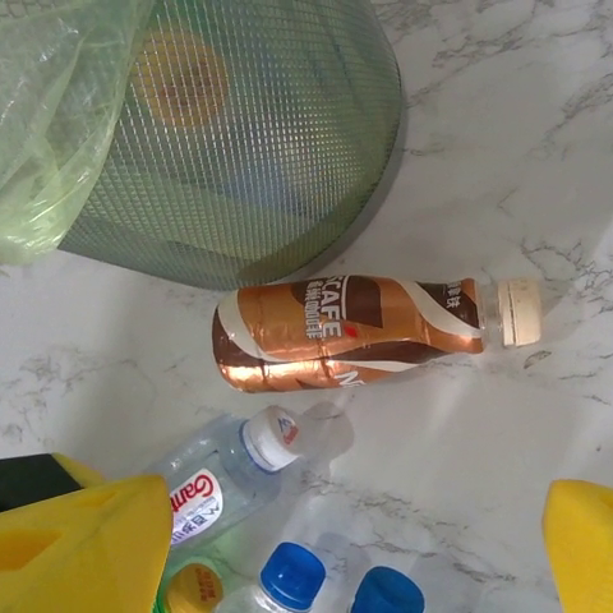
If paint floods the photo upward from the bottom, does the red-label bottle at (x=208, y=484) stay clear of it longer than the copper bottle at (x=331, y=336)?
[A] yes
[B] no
B
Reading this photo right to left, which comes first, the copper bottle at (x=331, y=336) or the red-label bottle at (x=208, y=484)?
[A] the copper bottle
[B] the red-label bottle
A
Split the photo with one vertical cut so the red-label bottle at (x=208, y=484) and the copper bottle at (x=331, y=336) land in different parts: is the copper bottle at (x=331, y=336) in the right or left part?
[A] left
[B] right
B
